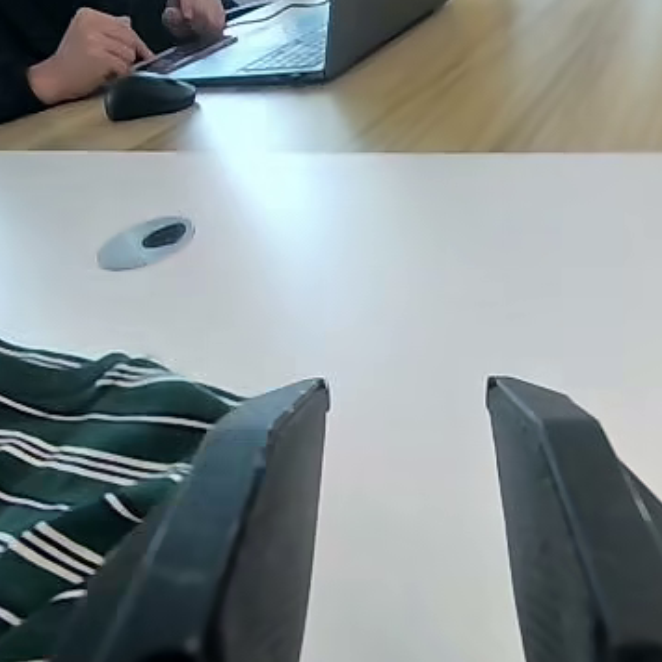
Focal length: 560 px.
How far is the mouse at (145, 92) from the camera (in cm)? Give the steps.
Actual span: about 10.1 cm
Edges: (105, 100), (191, 85)
Apparent span = sqrt((191 - 105)^2 + (100 - 85)^2) = 87 px
Depth = focal length * actual span / apparent span = 560 * 10.1 / 87 = 65.0 cm
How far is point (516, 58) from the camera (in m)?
0.505
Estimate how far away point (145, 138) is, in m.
0.562
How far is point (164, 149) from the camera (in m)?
0.523
